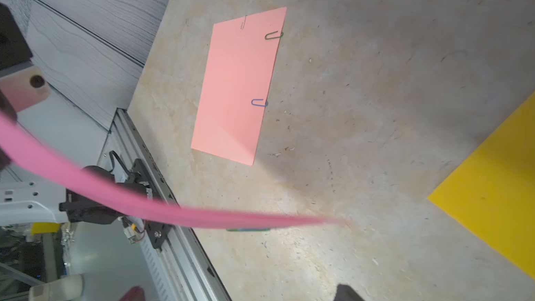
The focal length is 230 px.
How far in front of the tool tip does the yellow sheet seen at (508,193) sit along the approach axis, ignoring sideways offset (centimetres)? 7.7
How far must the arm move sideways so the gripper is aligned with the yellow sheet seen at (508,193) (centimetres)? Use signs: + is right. +19.0
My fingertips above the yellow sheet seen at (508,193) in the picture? no
